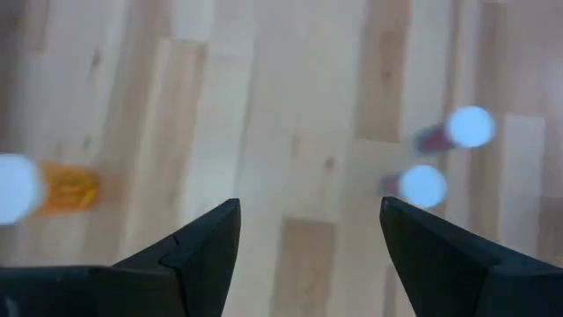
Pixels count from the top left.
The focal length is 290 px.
### If the arm picks up the white cap at (22, 190) and sets it down on the white-capped pinkish-red bottle at (466, 131), is its sideways motion in the image leftward?
no

### Which way would a fan aimed from the white cap at (22, 190) at the white-capped pinkish-red bottle at (466, 131) push the air, left or right as seen by the camera?
right

